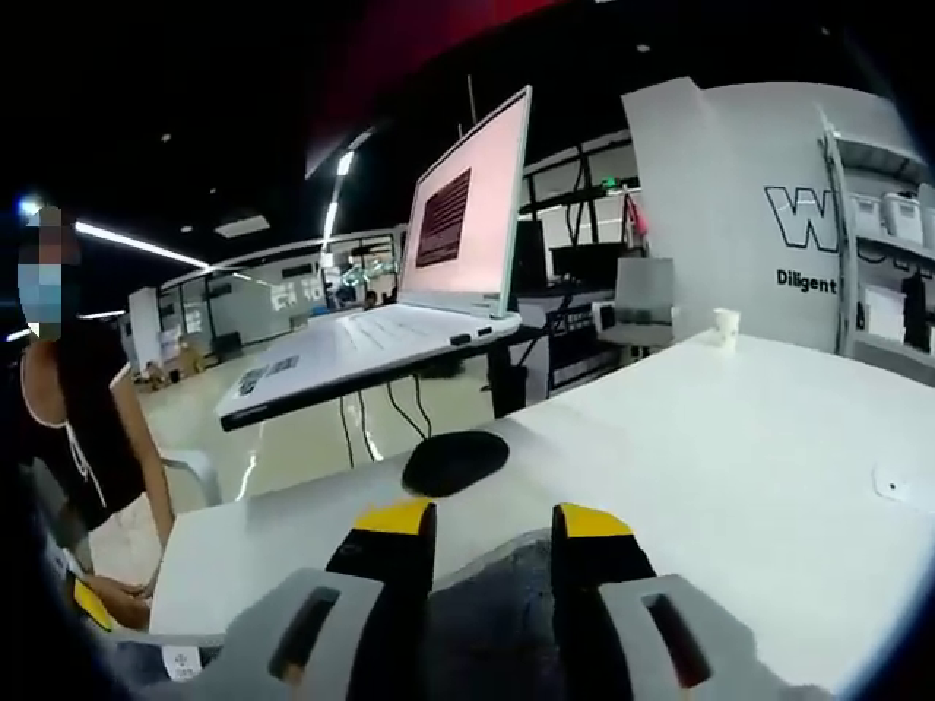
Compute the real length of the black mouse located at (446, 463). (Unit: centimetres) About 9.6 centimetres, I think.
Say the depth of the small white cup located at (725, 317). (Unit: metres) I'd say 0.517 metres.
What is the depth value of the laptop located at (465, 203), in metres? It's 0.316 metres away.
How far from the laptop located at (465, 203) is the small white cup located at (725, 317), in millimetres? About 590 millimetres apart.
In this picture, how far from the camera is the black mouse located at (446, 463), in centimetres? About 25.9 centimetres from the camera.
